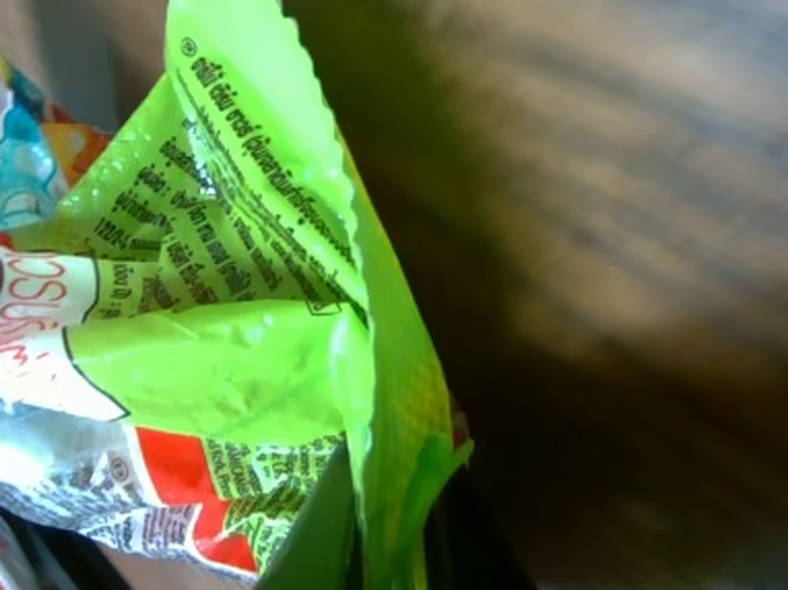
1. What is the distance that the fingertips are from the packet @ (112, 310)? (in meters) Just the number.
0.055
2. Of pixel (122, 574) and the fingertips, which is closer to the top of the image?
the fingertips
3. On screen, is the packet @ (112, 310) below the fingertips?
no
